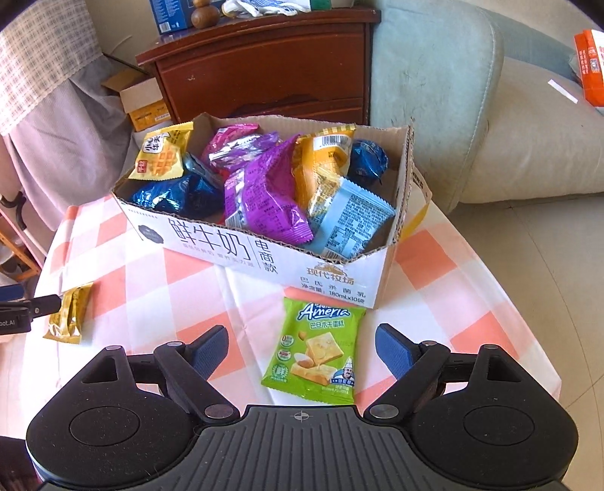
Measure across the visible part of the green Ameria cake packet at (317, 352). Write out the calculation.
Physical size ≈ 6.0 cm
Opposite edges: (277, 347), (354, 357)
Size in pixels = √((354 - 277)² + (357 - 347)²) = 78 px
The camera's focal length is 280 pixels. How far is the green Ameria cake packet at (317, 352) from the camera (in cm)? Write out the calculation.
Distance = focal length × physical size / size in pixels = 280 × 6.0 / 78 = 21.5 cm
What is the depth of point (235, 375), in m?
0.215
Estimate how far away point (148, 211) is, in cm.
23.7
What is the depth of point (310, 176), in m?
0.231
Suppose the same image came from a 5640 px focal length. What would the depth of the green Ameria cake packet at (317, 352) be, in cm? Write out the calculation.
Distance = focal length × physical size / size in pixels = 5640 × 6.0 / 78 = 433.8 cm
